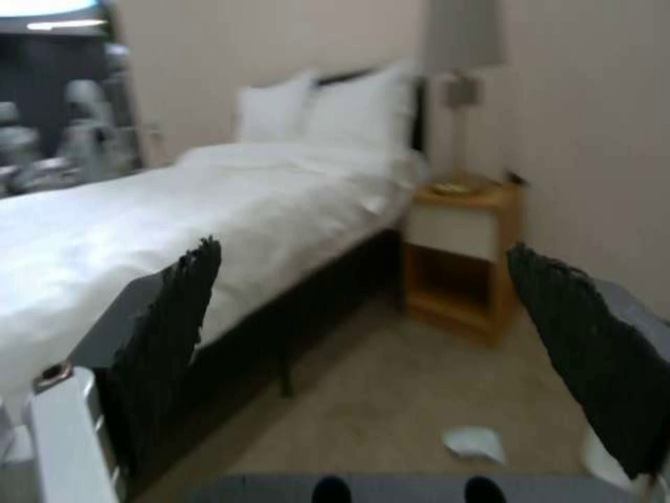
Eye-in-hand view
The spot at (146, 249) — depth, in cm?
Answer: 77.8 centimeters.
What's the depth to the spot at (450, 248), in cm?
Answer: 131.6 centimeters.
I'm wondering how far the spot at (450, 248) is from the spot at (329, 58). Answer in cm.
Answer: 121.2 centimeters.
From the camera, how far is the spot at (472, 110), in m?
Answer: 1.553 meters.
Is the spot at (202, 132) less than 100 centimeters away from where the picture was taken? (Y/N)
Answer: N.
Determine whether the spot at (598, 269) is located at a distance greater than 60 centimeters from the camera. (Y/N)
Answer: Y.
